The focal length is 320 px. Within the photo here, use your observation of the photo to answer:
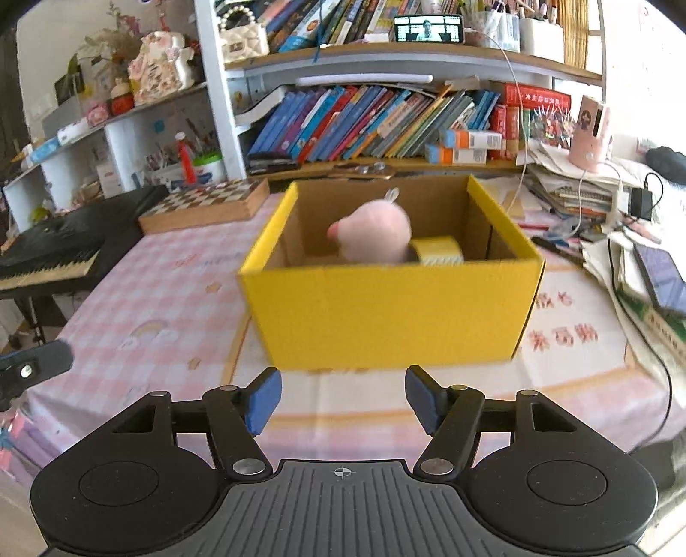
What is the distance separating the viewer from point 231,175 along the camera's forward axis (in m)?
0.70

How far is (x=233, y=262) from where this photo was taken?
1.603 feet

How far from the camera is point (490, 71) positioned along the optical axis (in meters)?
0.66

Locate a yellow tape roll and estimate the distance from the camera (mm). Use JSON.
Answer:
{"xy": [437, 251], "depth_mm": 305}

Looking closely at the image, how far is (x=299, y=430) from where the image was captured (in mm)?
257

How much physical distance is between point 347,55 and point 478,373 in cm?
72.1

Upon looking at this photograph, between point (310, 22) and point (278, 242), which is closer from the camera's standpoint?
point (278, 242)

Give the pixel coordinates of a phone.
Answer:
[660, 279]

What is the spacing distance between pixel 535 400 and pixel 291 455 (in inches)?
8.54

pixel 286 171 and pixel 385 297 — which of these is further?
pixel 286 171

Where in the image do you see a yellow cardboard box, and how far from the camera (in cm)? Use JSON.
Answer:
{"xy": [386, 308], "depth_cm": 24.7}

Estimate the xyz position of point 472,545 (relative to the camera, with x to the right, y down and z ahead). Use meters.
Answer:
(0.020, 0.038, 0.035)

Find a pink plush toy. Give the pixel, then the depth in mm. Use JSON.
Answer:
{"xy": [373, 233], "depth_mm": 322}

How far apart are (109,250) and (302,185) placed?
48.7 centimetres

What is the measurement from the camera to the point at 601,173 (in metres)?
0.48

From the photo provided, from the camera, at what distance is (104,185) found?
0.80m

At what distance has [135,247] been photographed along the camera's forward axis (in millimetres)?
603

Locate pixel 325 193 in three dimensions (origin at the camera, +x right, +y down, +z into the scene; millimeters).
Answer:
(-26, -134, 405)

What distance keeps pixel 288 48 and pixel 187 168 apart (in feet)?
1.28

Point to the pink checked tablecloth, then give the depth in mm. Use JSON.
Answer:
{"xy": [162, 291], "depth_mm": 444}

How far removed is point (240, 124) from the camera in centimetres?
65.6

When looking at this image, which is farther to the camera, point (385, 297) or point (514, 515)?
point (385, 297)
